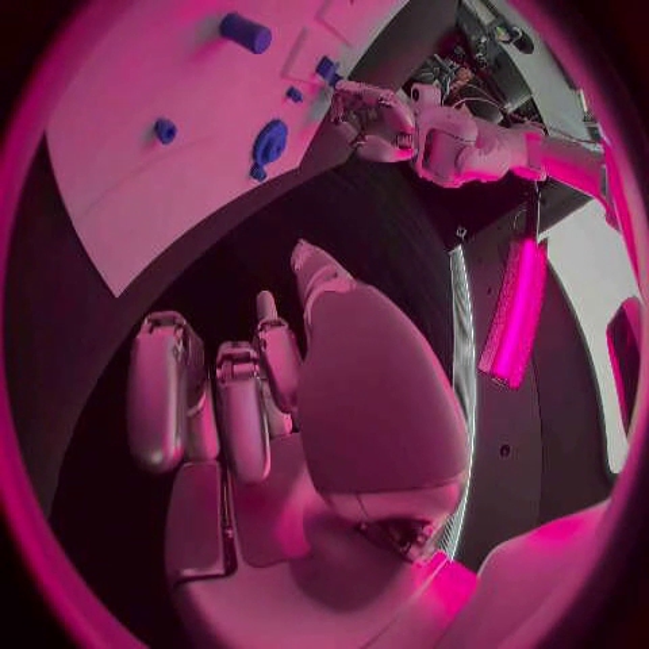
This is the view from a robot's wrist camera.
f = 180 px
Operator: If you measured from the camera, would the spot at pixel (x=442, y=269) or the spot at pixel (x=231, y=138) be closer?
[A] the spot at pixel (x=442, y=269)
[B] the spot at pixel (x=231, y=138)
Robot: [B]
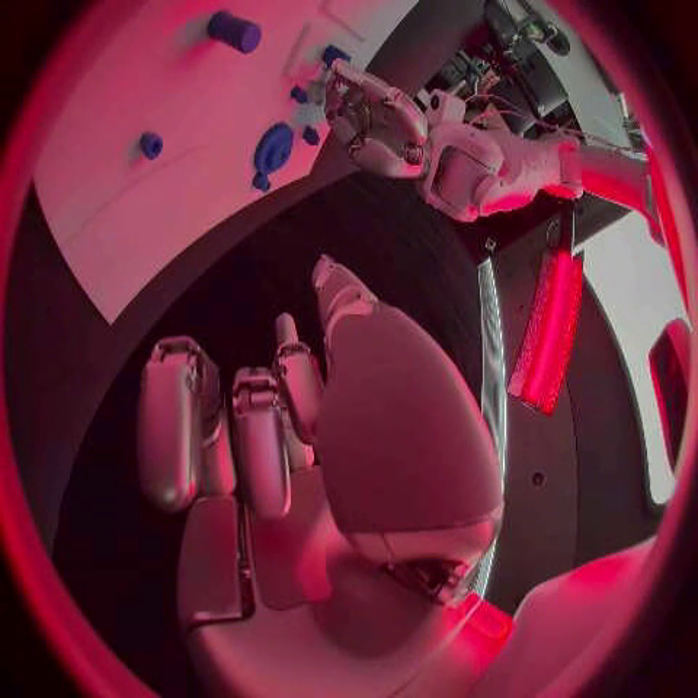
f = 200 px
Operator: If you measured from the camera, would the spot at pixel (x=498, y=291) or the spot at pixel (x=202, y=250) be closer?
[A] the spot at pixel (x=202, y=250)
[B] the spot at pixel (x=498, y=291)
Robot: [A]
